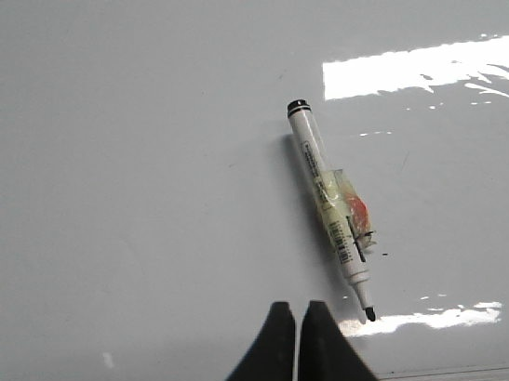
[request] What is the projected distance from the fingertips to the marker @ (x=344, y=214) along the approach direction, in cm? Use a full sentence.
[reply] Only counting the approach direction, the marker @ (x=344, y=214) is forward of the fingertip plane by 14.2 cm.
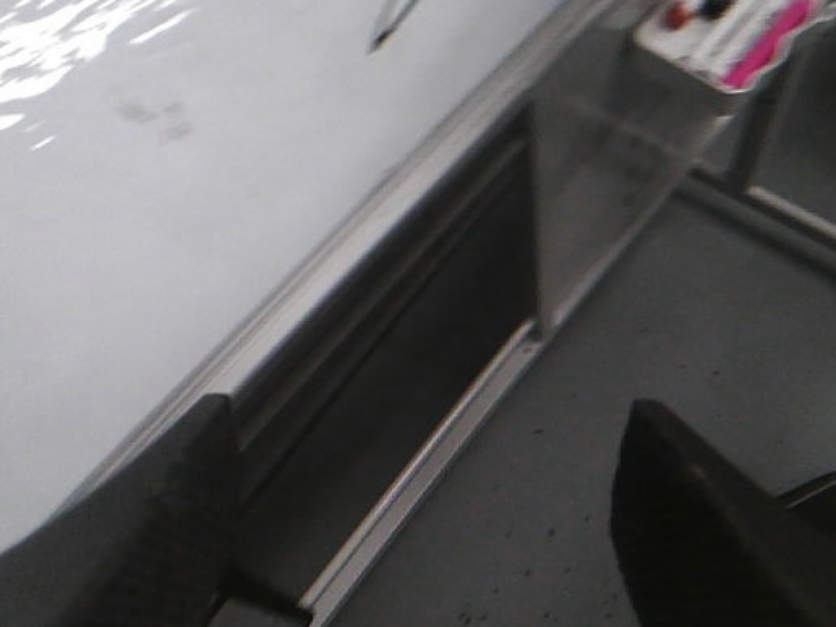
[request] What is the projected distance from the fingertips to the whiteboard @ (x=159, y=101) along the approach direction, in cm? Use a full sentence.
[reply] Only counting the approach direction, the whiteboard @ (x=159, y=101) is forward of the fingertip plane by 18.4 cm.
